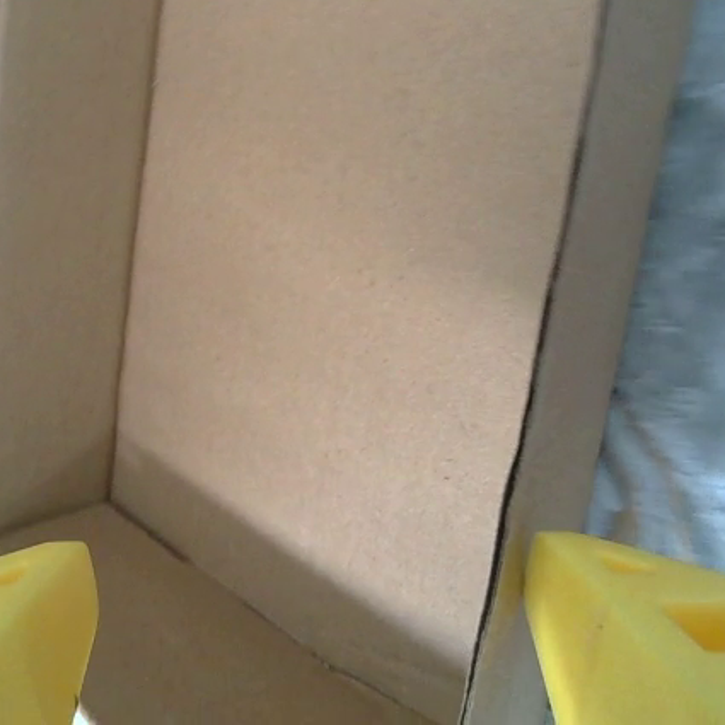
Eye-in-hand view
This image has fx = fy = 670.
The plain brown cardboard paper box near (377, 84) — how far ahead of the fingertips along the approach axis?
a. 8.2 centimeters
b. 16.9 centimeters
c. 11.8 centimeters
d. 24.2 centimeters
a.
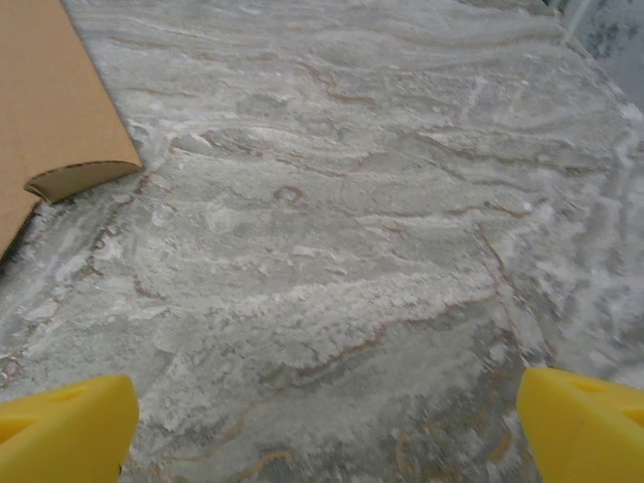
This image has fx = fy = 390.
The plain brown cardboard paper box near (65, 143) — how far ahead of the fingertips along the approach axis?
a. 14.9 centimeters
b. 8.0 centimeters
a.
